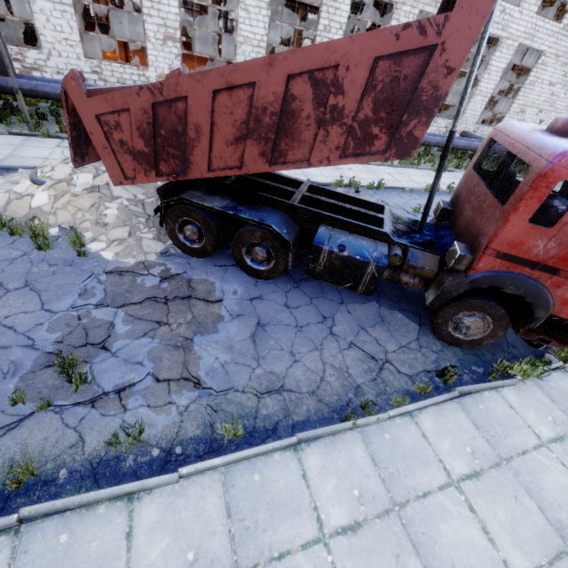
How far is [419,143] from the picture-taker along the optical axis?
150 inches

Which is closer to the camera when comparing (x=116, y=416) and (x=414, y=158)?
(x=116, y=416)

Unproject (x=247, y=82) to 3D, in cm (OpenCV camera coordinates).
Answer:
(-52, -283, 398)

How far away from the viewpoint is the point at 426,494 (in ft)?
12.2

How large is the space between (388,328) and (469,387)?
5.52 ft

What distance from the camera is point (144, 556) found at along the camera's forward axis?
2.86 meters

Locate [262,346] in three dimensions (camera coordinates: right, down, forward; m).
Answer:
(-0.39, 1.11, 5.05)

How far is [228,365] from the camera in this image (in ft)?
15.3

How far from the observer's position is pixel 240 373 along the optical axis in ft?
15.0

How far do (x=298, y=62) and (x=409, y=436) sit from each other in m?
5.47

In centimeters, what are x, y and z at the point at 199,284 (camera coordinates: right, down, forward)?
(-176, 1, 590)

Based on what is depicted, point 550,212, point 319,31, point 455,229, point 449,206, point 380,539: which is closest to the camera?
point 380,539

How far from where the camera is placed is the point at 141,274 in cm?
576

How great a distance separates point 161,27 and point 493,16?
16.1m

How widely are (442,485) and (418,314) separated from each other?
11.3 ft

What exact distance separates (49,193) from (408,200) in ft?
39.9

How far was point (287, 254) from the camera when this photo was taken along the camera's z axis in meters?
5.65

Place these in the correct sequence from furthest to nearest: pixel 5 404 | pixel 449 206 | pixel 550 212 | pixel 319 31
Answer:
pixel 319 31, pixel 449 206, pixel 550 212, pixel 5 404

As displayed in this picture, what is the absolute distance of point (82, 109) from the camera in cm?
496

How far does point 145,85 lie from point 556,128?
646 centimetres

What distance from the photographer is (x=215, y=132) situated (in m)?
4.55

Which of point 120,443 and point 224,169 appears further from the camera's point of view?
point 224,169

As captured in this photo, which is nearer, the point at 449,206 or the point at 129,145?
the point at 129,145
